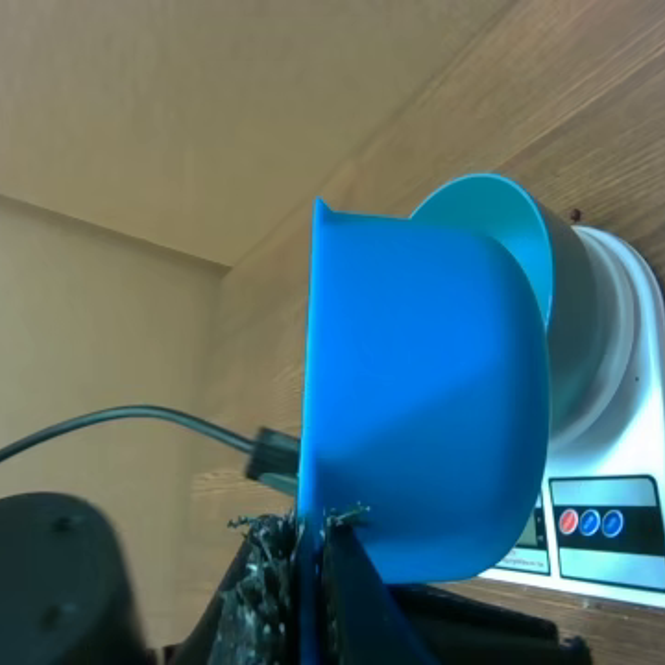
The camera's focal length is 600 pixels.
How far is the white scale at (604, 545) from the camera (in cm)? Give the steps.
Physical size ≈ 16.1 cm
Edge pixels: (587, 593), (664, 303)
Apparent size = √((664 - 587)² + (593 - 303)²) = 300 px
Distance from the camera = focal length × physical size / apparent size = 600 × 16.1 / 300 = 32.2 cm
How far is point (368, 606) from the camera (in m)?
0.06
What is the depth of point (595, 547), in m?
0.32
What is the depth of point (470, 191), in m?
0.35
